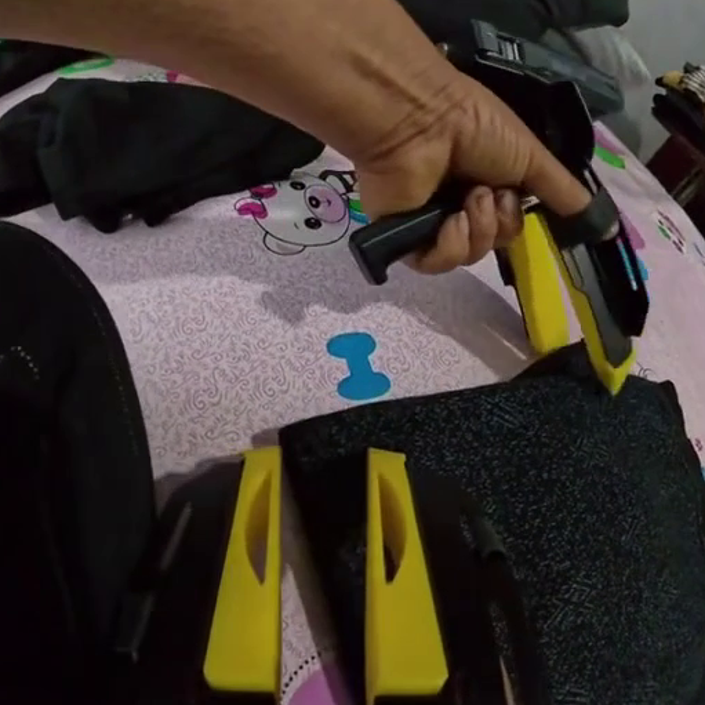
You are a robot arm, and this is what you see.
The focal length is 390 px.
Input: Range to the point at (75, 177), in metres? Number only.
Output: 0.235
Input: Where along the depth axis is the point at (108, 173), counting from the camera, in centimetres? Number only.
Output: 24.7
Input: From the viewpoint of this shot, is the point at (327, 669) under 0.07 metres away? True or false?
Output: False.
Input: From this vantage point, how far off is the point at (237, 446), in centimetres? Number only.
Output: 19.7
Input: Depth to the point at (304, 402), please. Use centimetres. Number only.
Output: 22.1
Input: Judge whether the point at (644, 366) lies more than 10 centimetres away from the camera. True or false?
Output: True.
